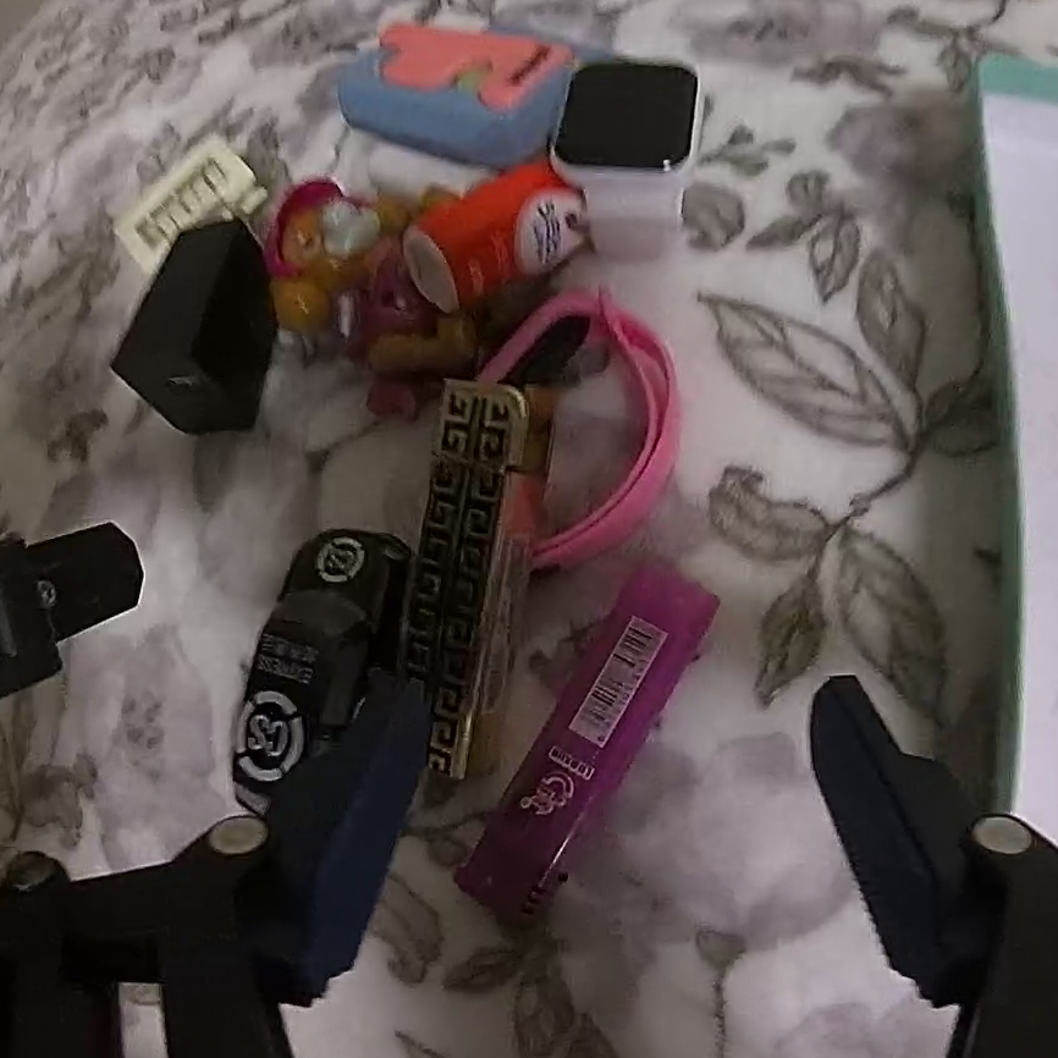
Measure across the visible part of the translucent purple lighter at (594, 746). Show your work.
True size ≈ 1.9 cm
Opposite edges: (547, 719), (628, 767)
Apparent size = √((628 - 547)² + (767 - 719)²) = 94 px
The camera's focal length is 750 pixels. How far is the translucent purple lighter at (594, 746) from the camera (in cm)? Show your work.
Depth = focal length × true size / apparent size = 750 × 1.9 / 94 = 15.2 cm
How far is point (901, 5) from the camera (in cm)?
21.7
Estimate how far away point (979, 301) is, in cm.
17.1
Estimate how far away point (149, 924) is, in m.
0.060
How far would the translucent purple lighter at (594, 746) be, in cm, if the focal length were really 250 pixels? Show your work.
Depth = focal length × true size / apparent size = 250 × 1.9 / 94 = 5.1 cm
